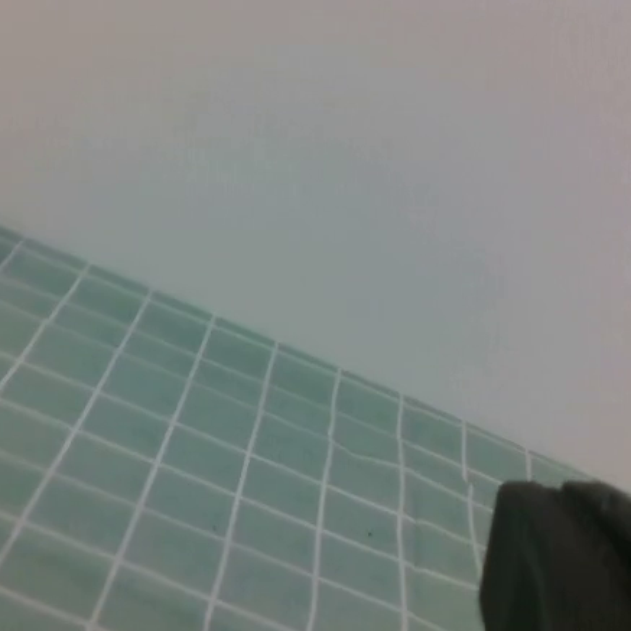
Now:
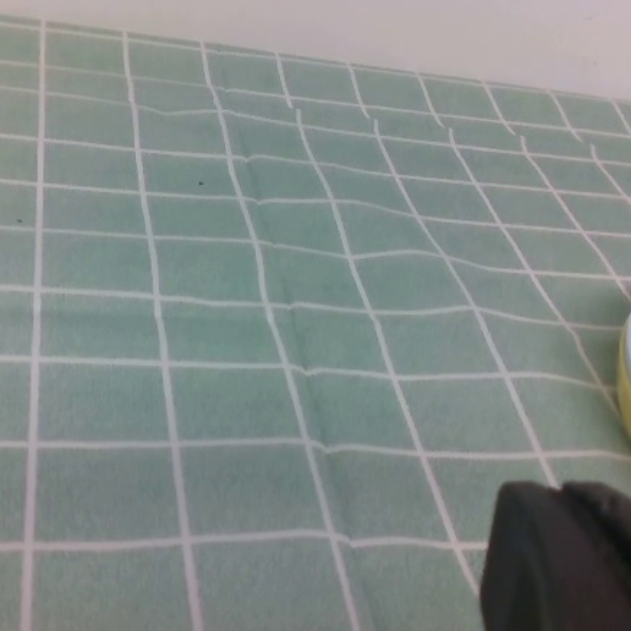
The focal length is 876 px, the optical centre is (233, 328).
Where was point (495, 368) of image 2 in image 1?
out of view
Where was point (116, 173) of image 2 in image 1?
[301, 502]
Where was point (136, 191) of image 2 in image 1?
[313, 525]
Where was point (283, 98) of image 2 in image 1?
[460, 468]
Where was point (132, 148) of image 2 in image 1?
[320, 481]
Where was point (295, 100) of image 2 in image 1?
[470, 472]
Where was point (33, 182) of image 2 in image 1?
[233, 492]
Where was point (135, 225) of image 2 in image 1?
[304, 561]
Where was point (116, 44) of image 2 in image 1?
[329, 378]
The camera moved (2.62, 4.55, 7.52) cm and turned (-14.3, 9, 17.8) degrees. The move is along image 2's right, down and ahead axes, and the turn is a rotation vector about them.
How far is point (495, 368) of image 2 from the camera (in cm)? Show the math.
Same point in image 1: out of view, so can't triangulate
Depth ≈ 36.7 cm
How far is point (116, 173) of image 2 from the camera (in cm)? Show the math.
Same point in image 1: (301, 502)
Lens distortion: small
With the camera's turn undone = (301, 502) rotated by (14.3, -9, -17.8) degrees = (180, 277)
Disparity in y = 277 - 173 = 104 px
Pixels from centre = 277 - 328 = -51 px
Depth = (focal length * move down - pixels from centre * move ahead) / disparity = (876 * 4.55 - (-51) * 7.52) / 104 = (3985.8 - (-383.52)) / 104 = 4369.32 / 104 = 42.0 cm
